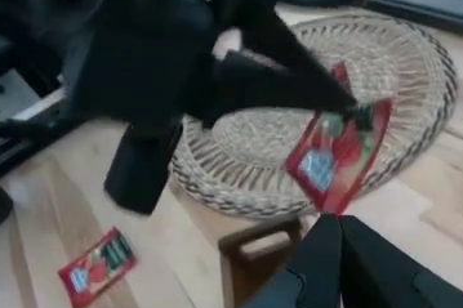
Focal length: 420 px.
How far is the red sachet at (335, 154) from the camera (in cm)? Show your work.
Actual size ≈ 5.6 cm
Edge pixels: (309, 196), (367, 105)
Size in pixels = √((367 - 309)² + (196 - 105)²) = 108 px
Distance = focal length × actual size / size in pixels = 420 × 5.6 / 108 = 21.8 cm
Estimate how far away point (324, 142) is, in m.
0.225
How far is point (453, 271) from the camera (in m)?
0.324
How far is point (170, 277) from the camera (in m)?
0.400
